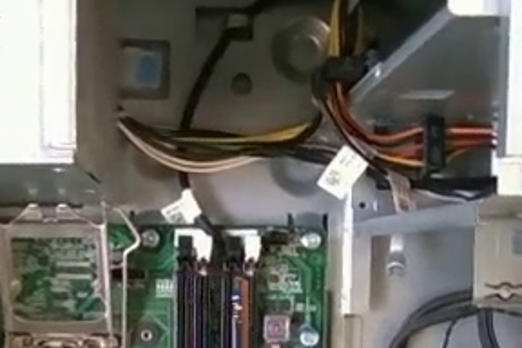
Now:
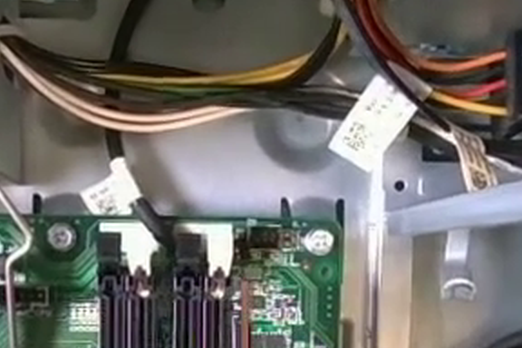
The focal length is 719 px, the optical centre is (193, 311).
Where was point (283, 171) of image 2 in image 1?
[288, 195]
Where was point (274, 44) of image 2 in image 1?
[282, 115]
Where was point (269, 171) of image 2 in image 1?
[279, 195]
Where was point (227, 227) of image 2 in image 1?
[254, 231]
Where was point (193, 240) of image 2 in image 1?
[236, 240]
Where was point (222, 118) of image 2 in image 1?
[250, 163]
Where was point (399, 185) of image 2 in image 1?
[362, 205]
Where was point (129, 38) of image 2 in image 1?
[192, 113]
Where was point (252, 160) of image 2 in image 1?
[269, 189]
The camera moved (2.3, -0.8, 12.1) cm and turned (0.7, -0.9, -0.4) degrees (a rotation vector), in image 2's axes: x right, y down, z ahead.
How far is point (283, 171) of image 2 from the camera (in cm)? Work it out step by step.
Same point in image 1: (288, 195)
Lens distortion: small
With the camera's turn undone = (288, 195) rotated by (-0.7, 0.9, 0.4) degrees = (300, 204)
Disparity in y = 204 - 171 = 33 px
Pixels from centre = 204 - 311 = -107 px
Depth = (focal length * move down - pixels from centre * move ahead) / disparity = (719 * (-0.8) - (-107) * 12.1) / 33 = (-575.2 - (-1294.7)) / 33 = 719.5 / 33 = 21.8 cm
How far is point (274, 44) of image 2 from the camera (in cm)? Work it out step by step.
Same point in image 1: (282, 115)
Lens distortion: small
With the camera's turn undone = (282, 115) rotated by (-0.7, 0.9, 0.4) degrees = (295, 125)
Disparity in y = 125 - 44 = 81 px
Pixels from centre = 125 - 311 = -186 px
Depth = (focal length * move down - pixels from centre * move ahead) / disparity = (719 * (-0.8) - (-186) * 12.1) / 81 = (-575.2 - (-2250.6)) / 81 = 1675.4 / 81 = 20.7 cm
